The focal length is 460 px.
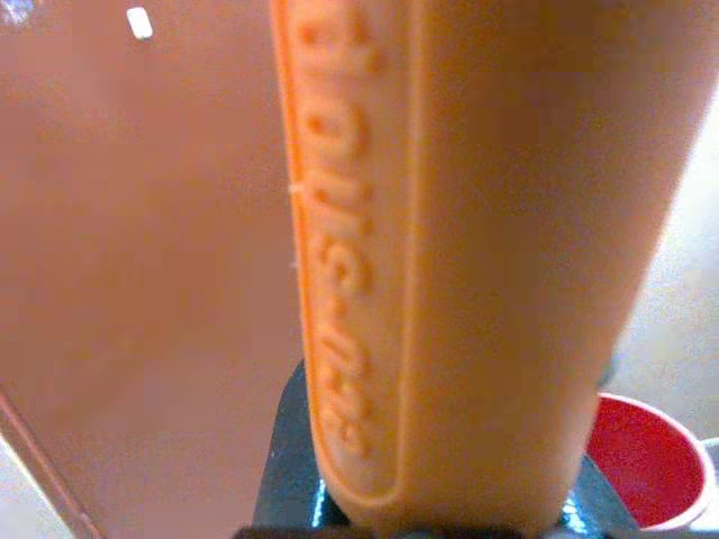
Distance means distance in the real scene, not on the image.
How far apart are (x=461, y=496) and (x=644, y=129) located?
0.049m

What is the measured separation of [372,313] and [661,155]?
0.035 metres

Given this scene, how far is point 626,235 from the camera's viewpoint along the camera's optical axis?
0.159 ft

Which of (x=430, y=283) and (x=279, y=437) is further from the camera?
(x=279, y=437)

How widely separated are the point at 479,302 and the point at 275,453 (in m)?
0.045

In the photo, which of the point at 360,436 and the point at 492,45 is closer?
the point at 492,45

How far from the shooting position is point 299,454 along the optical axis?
74 mm

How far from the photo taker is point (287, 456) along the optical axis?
74 millimetres

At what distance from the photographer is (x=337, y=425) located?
65mm

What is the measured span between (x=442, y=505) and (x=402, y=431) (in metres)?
0.013

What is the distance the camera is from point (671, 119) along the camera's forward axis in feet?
0.146

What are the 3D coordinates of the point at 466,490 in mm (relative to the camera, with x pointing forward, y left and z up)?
(60, -13, -29)

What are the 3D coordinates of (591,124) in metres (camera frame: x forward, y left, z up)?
(0.042, -0.021, 0.014)

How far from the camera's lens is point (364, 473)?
0.064 m

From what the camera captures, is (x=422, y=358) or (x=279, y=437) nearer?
(x=422, y=358)

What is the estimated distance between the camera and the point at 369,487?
6.4 cm

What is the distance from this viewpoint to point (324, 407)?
66 millimetres

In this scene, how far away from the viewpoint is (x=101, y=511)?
2.762 feet

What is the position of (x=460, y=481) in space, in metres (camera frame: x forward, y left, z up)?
(0.059, -0.012, -0.028)

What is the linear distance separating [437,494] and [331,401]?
0.062 ft
